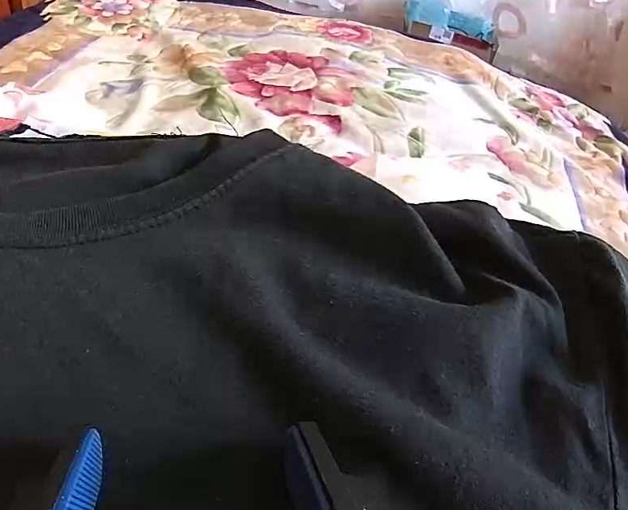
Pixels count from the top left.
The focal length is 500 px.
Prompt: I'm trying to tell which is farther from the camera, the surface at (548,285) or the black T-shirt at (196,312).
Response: The surface at (548,285), it's more distant.

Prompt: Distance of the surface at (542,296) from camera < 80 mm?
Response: no

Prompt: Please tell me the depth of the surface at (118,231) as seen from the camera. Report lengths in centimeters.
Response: 15.3 cm from the camera.

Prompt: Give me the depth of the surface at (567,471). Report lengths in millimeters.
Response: Looks like 124 mm.

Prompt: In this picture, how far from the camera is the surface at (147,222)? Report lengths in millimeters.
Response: 158 mm or so.

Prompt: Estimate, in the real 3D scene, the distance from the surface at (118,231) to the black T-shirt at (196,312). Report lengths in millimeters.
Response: Around 41 mm.

